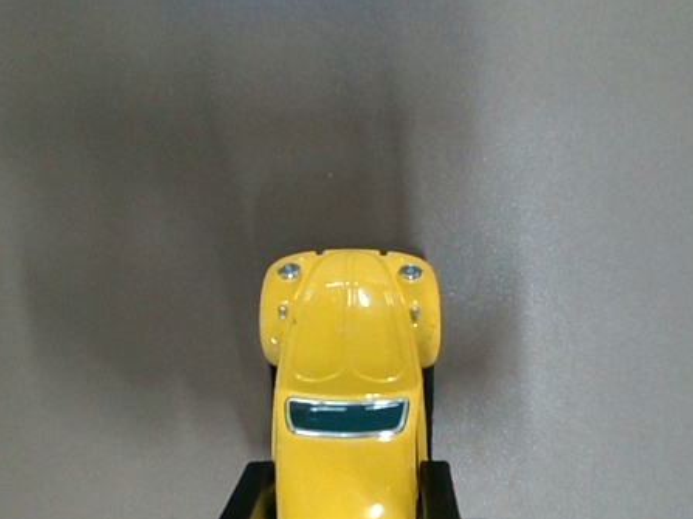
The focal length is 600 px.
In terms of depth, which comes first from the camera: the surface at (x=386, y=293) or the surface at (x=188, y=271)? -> the surface at (x=386, y=293)
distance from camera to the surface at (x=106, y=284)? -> 170mm
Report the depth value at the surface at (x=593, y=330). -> 163mm
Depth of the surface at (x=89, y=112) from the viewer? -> 164mm
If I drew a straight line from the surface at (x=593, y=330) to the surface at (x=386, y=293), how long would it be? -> 64mm
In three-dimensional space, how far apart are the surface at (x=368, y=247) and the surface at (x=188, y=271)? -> 50mm
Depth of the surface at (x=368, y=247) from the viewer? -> 164mm
